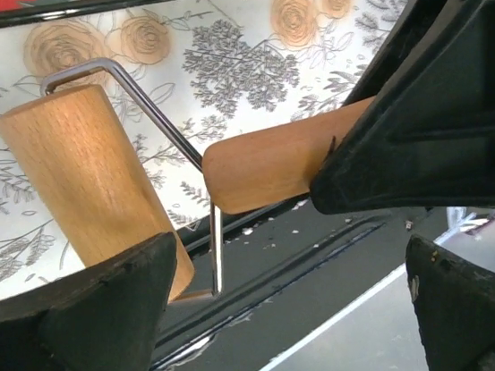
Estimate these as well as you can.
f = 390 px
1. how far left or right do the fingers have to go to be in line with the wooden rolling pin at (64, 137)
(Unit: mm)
79 millimeters left
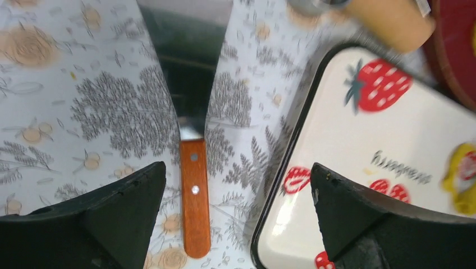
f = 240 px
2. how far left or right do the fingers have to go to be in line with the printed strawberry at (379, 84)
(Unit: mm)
162 millimeters right
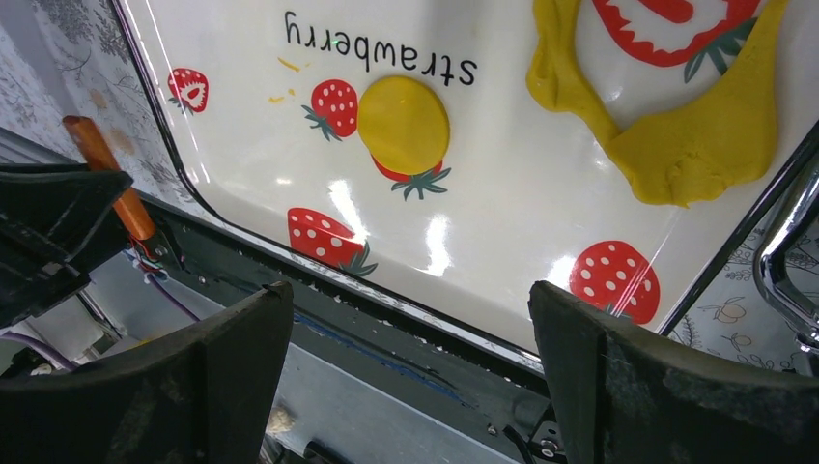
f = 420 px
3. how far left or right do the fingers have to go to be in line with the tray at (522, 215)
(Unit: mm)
58 millimeters right
